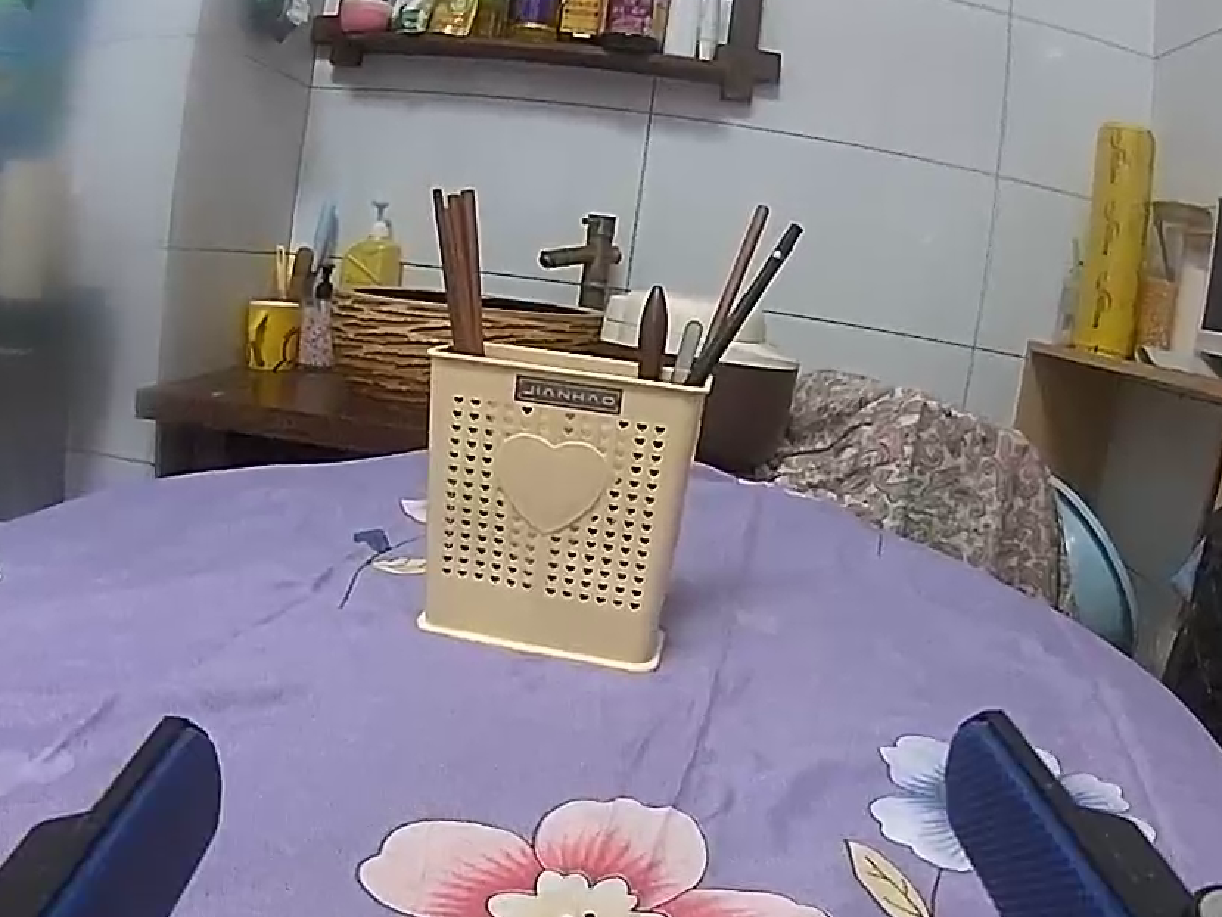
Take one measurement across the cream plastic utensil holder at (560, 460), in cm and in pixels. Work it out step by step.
Physical size: about 13.2 cm
Edges: (428, 480), (679, 524)
Size in the image = sqrt((679 - 428)^2 + (524 - 480)^2) = 255 px
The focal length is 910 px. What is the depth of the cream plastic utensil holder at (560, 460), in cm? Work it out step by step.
Depth = focal length * physical size / size in the image = 910 * 13.2 / 255 = 47.1 cm
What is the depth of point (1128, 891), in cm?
6.9
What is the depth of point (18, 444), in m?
1.060
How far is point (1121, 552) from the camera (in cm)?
131.4
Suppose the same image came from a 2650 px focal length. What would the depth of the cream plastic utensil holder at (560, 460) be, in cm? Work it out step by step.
Depth = focal length * physical size / size in the image = 2650 * 13.2 / 255 = 137.2 cm
